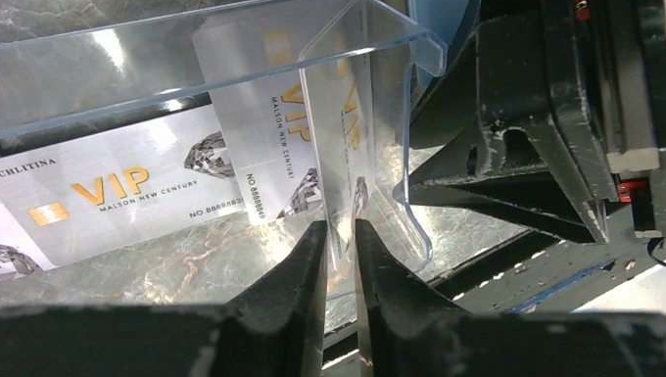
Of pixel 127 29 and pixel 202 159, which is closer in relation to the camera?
pixel 127 29

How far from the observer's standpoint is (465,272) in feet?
0.981

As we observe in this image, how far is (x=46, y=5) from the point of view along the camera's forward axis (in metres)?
0.131

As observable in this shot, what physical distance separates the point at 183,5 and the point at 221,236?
0.352 feet

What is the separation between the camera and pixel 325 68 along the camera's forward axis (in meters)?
0.141

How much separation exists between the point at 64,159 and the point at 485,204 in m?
0.154

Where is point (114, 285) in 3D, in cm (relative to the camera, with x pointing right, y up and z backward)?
(-10.4, -4.6, -20.6)

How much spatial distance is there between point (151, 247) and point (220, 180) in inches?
1.93

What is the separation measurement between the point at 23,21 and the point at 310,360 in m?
0.134

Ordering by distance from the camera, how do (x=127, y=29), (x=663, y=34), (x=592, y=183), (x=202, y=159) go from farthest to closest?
1. (x=202, y=159)
2. (x=127, y=29)
3. (x=592, y=183)
4. (x=663, y=34)

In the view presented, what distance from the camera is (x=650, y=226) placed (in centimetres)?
12.0

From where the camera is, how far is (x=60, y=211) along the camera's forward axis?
0.562ft

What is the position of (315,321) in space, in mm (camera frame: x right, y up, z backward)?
(-4, -28, -92)

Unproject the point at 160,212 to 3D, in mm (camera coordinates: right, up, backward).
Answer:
(-75, -10, -187)

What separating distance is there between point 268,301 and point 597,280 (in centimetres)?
37.1

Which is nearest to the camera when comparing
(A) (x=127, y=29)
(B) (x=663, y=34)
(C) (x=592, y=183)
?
(B) (x=663, y=34)

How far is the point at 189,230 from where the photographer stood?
20.0 cm

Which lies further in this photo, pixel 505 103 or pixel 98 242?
pixel 98 242

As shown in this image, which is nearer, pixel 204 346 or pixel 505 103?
pixel 204 346

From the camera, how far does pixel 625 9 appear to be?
0.215 feet

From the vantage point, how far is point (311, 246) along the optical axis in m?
0.117

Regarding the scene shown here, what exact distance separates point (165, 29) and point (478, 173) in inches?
4.41

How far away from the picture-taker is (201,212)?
19.4 cm
